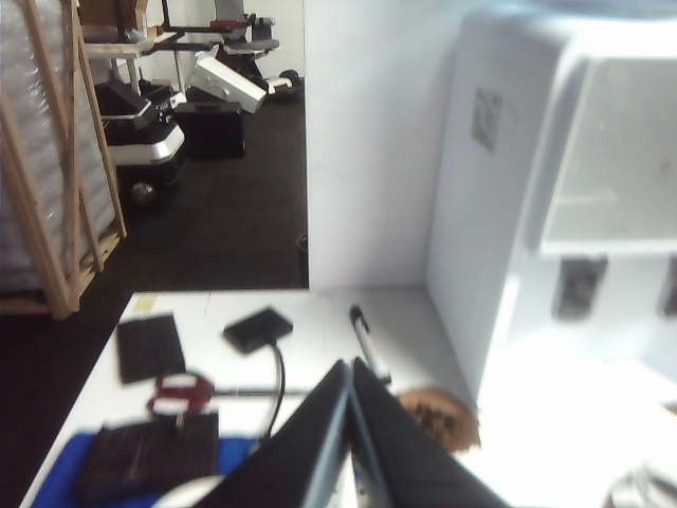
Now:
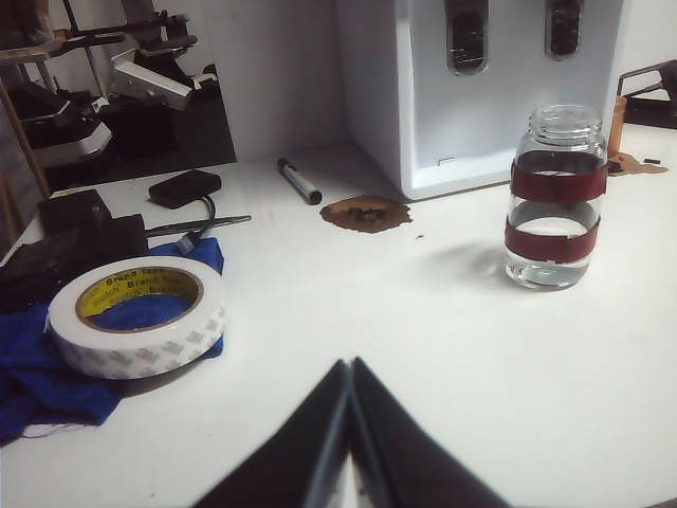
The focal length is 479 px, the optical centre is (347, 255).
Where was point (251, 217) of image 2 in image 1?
hidden
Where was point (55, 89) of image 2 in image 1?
[138, 80]
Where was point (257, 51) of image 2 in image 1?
[351, 200]
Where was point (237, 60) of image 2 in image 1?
[330, 206]
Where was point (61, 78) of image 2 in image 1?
[146, 69]
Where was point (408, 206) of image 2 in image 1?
[479, 419]
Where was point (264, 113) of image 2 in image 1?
[346, 252]
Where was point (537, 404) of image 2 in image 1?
out of view
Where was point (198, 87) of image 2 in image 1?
[272, 91]
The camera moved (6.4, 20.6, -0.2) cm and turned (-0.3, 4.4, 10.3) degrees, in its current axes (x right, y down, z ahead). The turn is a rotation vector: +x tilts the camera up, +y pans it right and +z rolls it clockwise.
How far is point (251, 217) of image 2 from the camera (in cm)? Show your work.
Match in image 1: hidden, so can't triangulate
Depth by eye ≈ 54.6 cm
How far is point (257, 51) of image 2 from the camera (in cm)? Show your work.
Match in image 1: (351, 200)
Lens distortion: small
Without the rotation = (351, 200) rotated by (0.3, -4.4, -10.3) degrees = (304, 201)
Parallax in y = 201 - 51 = 150 px
Pixels from centre = 201 - 255 = -54 px
Depth = (focal length · move down - pixels from centre · move ahead) / parallax = (479 · 20.6 - (-54) · (-0.2)) / 150 = (9867.4 - 10.8) / 150 = 9856.6 / 150 = 65.7 cm
